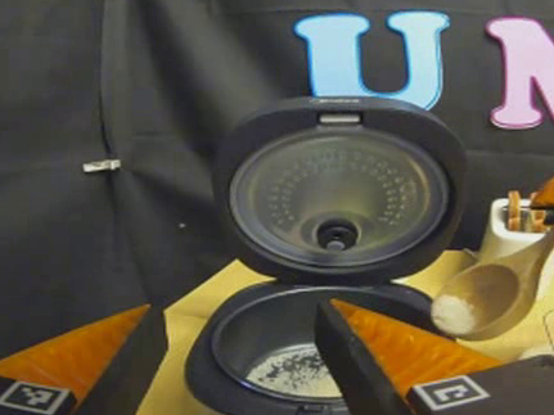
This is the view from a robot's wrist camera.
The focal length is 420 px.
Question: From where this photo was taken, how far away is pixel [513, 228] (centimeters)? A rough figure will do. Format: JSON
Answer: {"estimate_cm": 61}

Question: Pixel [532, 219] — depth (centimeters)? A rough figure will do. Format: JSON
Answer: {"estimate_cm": 60}

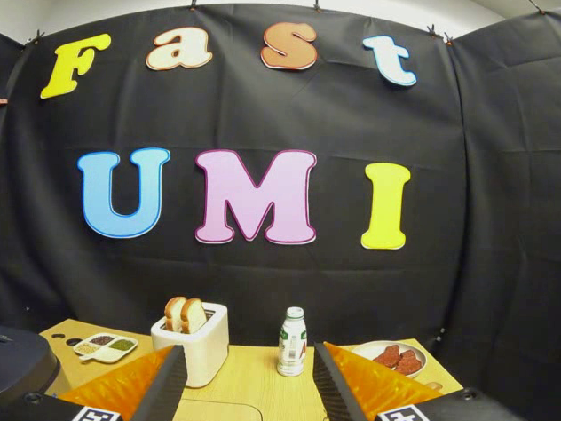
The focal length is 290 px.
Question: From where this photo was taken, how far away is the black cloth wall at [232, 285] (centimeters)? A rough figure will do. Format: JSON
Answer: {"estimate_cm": 84}

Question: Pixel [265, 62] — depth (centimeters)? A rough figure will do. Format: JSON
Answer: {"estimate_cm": 89}

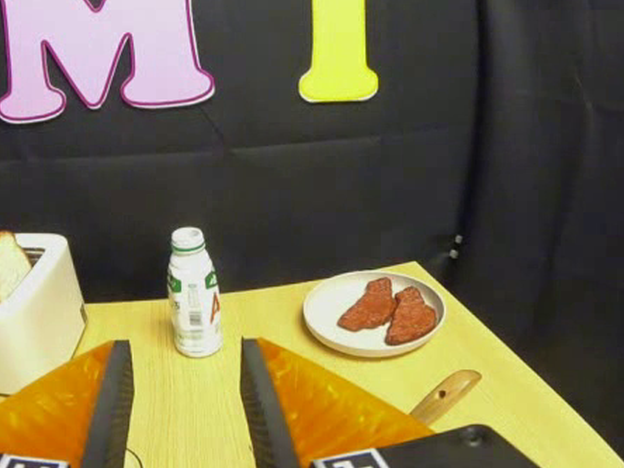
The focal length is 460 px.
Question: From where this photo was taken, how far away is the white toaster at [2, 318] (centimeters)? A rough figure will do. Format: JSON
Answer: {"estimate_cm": 38}

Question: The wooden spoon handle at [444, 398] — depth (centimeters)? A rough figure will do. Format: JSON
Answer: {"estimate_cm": 28}

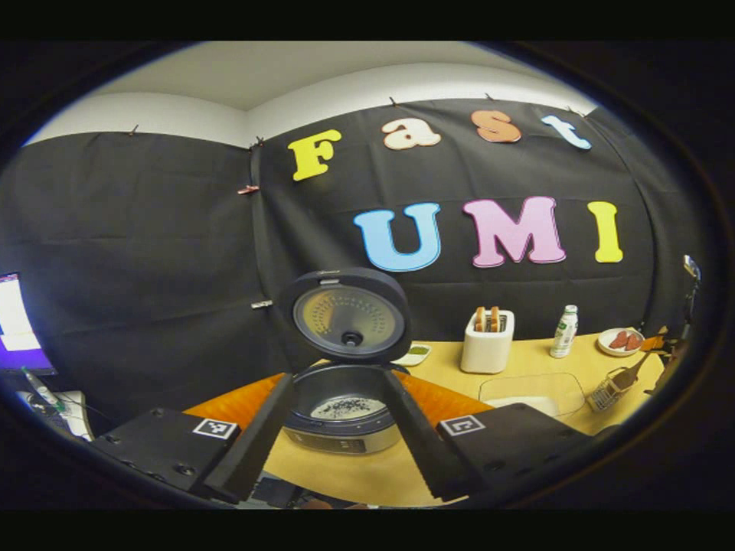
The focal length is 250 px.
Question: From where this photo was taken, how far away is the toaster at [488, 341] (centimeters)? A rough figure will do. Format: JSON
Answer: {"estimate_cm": 57}

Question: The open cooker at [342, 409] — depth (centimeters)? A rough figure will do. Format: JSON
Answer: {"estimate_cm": 45}

